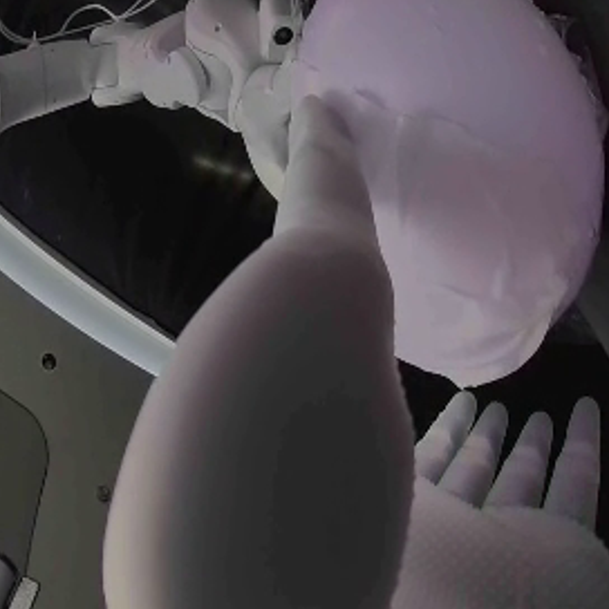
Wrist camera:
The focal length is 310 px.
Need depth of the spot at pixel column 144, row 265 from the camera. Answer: around 132.5cm
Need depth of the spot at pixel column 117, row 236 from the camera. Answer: around 123.9cm
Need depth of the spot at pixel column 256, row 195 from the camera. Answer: around 115.8cm
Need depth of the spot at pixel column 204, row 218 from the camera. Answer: around 120.7cm
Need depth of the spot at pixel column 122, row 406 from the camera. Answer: around 125.7cm
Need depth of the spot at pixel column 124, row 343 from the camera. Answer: around 136.4cm
